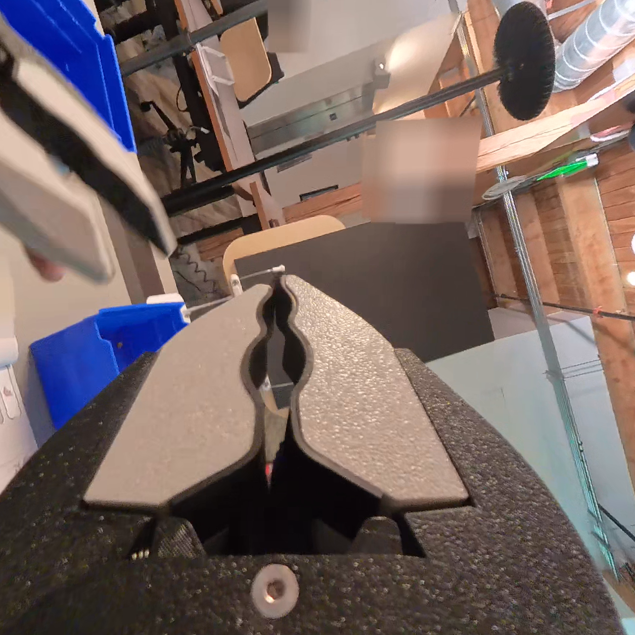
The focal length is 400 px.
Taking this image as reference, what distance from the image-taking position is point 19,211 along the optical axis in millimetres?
103

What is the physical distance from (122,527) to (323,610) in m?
0.032

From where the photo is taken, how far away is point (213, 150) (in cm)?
191.4

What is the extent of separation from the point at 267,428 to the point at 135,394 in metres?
1.991

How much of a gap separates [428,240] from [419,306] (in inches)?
4.95

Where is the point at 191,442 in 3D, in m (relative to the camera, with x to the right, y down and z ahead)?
(-0.023, 0.023, 0.071)

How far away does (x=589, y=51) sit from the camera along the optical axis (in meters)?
2.407

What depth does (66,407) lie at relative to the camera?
40.9 cm

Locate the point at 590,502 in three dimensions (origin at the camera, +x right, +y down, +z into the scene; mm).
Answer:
(2960, 2033, 4672)

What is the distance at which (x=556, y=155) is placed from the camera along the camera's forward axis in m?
3.423

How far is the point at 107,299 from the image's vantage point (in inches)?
22.65

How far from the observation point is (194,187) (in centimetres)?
173.0

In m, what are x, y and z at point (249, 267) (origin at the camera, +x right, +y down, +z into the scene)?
(-0.126, -0.090, 0.713)

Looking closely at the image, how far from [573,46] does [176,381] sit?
3.261m

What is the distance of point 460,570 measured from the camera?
0.187ft

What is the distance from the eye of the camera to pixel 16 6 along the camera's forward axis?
0.495 meters
